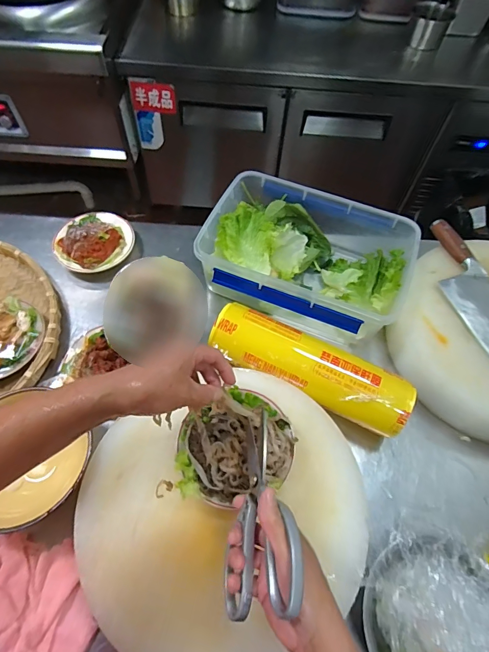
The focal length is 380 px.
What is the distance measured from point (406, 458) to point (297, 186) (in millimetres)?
495

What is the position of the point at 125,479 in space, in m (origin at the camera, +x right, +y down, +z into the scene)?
(-0.152, 0.196, 0.480)

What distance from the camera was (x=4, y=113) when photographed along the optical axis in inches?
45.46

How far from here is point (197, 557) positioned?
439mm

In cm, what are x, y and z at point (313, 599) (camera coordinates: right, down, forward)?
(5.6, 22.5, 30.9)

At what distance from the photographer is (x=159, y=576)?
17.06 inches

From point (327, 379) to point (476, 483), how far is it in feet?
0.881

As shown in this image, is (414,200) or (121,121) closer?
(121,121)

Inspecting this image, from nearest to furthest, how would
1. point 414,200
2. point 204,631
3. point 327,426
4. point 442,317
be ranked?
point 204,631
point 327,426
point 442,317
point 414,200

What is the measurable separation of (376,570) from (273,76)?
1.331 meters

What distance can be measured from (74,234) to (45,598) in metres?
0.566

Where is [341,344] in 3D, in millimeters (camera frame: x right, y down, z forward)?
(173, 33, 676)

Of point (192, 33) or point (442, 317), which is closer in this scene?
point (442, 317)

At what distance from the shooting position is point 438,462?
569mm

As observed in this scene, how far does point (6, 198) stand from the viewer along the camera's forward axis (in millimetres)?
1588

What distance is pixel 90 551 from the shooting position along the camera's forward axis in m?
0.441

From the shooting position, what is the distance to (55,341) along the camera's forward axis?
608mm

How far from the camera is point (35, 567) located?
0.473 metres

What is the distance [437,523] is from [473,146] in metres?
1.146

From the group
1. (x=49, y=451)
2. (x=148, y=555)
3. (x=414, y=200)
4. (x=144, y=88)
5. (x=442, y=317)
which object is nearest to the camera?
(x=49, y=451)

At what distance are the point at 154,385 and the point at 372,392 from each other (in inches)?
12.80

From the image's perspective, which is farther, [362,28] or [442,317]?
[362,28]

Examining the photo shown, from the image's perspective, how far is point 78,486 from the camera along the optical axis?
1.540 ft
